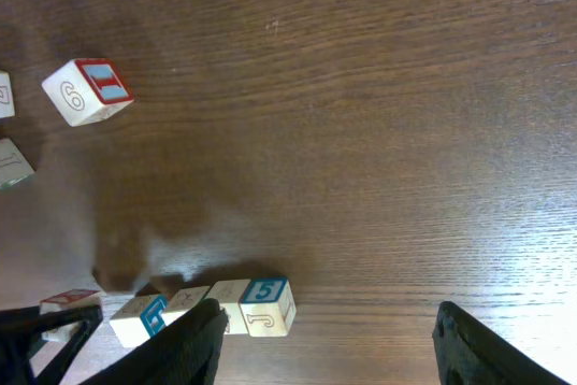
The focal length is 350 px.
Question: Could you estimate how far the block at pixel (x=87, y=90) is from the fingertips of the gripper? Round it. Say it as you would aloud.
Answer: Twenty-one centimetres

